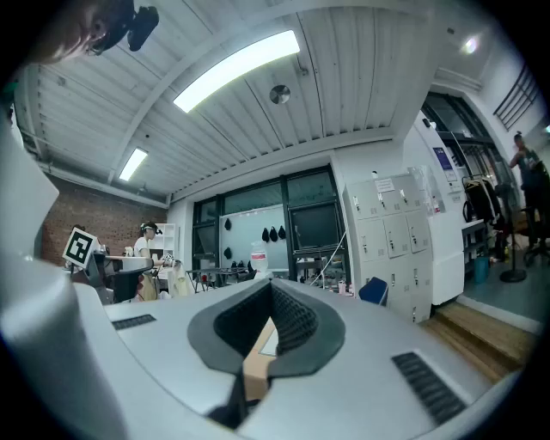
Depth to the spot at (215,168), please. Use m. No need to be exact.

2.6 metres

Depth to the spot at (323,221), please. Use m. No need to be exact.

2.2 metres

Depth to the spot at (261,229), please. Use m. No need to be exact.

2.6 metres

